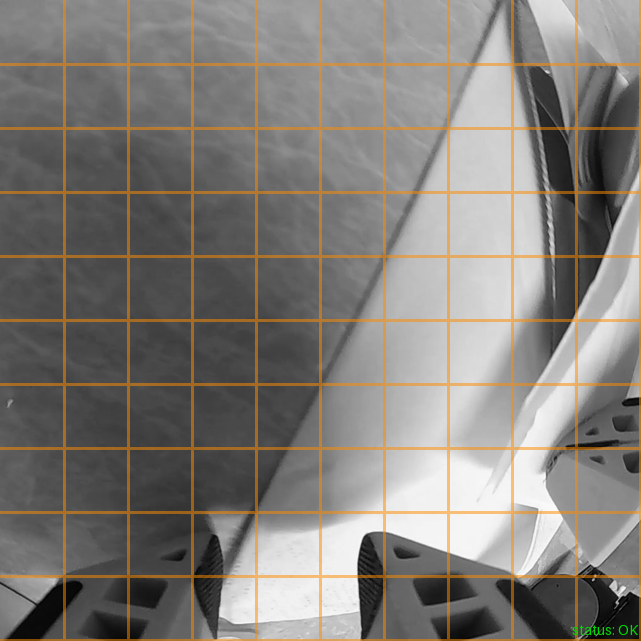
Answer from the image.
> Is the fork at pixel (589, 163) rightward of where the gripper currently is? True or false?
true
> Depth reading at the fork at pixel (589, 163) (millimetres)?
83 mm
